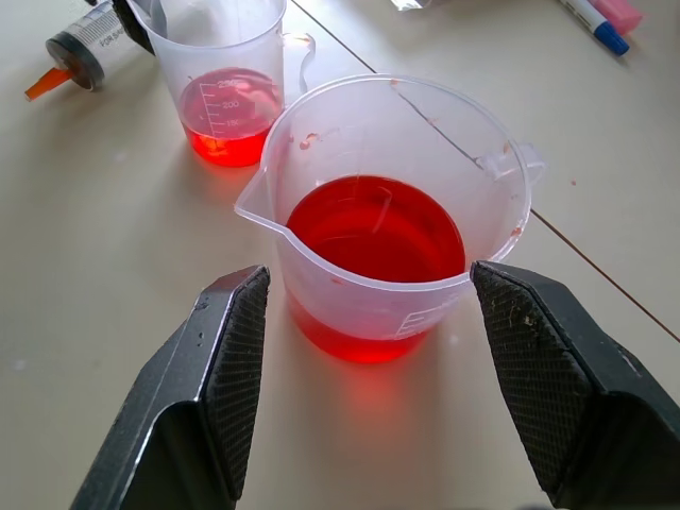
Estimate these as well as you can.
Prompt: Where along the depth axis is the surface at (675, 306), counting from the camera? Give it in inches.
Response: 9.5

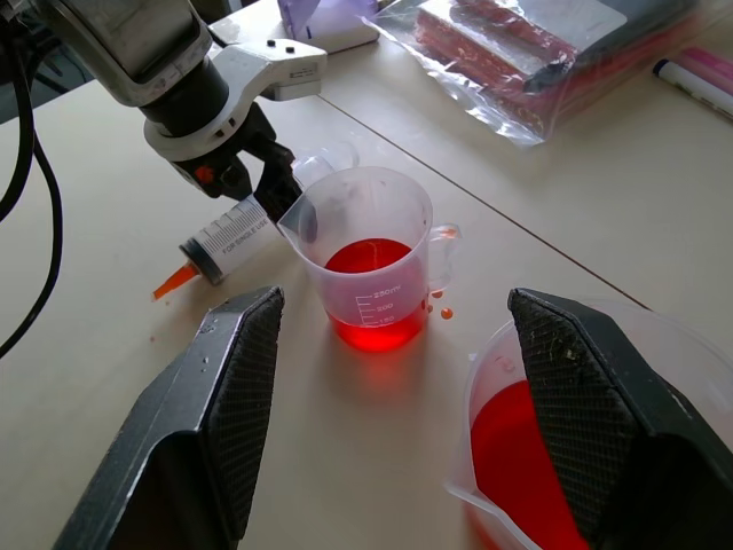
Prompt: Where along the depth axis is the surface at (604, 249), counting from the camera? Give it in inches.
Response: 11.9

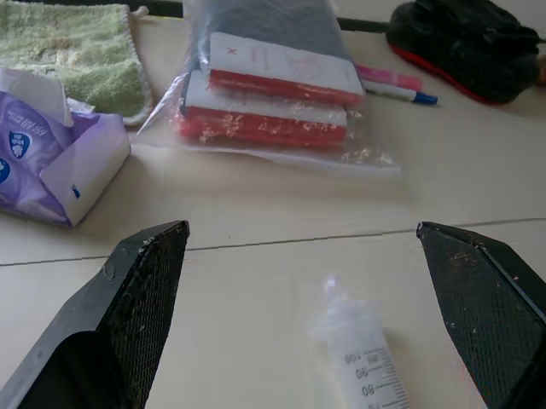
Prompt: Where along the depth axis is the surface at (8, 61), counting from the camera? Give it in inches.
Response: 13.1

